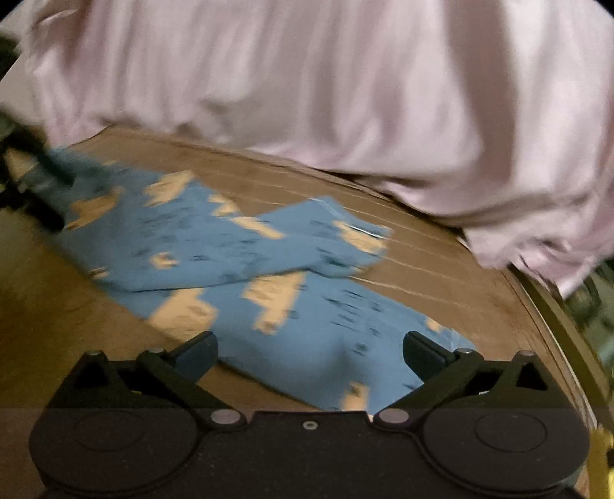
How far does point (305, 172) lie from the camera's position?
0.519m

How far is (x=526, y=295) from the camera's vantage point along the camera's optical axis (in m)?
0.461

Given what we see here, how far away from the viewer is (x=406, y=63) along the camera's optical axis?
407mm

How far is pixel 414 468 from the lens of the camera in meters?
0.041

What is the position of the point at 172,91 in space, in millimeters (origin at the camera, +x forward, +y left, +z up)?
(467, 292, 362)

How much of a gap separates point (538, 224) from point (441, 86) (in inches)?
12.99

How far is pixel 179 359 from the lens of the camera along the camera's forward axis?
8.8 centimetres

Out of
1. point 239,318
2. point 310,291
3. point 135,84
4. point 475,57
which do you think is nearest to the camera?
point 239,318

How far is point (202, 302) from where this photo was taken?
21.9 centimetres

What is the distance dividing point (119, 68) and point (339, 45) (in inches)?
17.16

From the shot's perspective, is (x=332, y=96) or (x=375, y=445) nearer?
(x=375, y=445)

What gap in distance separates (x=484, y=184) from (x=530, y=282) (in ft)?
0.781

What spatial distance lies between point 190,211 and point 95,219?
11.5 cm

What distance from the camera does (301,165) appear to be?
0.544 m

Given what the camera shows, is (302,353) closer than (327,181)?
Yes

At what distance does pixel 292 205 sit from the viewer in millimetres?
391

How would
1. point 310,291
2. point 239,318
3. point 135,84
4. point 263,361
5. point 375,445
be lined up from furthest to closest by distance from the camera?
1. point 135,84
2. point 310,291
3. point 239,318
4. point 263,361
5. point 375,445

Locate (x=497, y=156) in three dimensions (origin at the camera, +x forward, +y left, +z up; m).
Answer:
(0.388, -0.315, 0.182)

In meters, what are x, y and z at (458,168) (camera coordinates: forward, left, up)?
(0.454, -0.268, 0.174)

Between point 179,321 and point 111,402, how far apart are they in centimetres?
15.6

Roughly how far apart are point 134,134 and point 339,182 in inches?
17.16

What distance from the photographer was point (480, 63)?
33.8 centimetres

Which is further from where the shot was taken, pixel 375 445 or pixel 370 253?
pixel 370 253
